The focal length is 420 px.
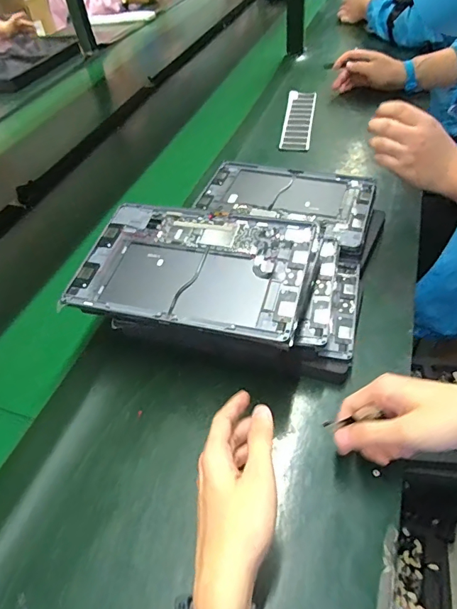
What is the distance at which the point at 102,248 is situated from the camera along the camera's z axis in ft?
1.665

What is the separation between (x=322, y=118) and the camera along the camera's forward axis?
0.955m

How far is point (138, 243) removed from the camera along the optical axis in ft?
1.664

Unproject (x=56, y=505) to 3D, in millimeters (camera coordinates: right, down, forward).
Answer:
(-167, 195, 407)

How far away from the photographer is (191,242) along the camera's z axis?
19.58 inches

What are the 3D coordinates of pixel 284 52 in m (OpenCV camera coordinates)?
(0.155, -0.690, 1.147)

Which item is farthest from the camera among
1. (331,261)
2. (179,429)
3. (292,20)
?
(292,20)

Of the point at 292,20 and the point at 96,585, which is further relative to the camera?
the point at 292,20

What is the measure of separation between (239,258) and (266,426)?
0.200 metres

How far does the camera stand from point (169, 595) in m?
0.360

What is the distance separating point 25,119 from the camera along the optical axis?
135.4 centimetres

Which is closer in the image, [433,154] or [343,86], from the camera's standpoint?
[433,154]

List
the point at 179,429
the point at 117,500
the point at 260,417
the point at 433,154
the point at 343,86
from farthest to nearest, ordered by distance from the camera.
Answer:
1. the point at 343,86
2. the point at 433,154
3. the point at 179,429
4. the point at 117,500
5. the point at 260,417

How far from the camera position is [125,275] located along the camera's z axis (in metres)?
0.481

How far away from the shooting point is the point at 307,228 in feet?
1.611

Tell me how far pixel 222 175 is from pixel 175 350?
0.335 meters

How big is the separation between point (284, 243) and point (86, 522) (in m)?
0.350

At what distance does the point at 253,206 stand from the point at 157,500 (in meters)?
0.423

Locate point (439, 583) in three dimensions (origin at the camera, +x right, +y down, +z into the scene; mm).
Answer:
(440, 580, 872)

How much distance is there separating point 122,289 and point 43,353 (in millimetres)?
183

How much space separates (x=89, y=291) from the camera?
0.468 m

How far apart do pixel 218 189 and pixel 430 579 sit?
2.912ft

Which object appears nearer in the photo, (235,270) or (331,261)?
(235,270)
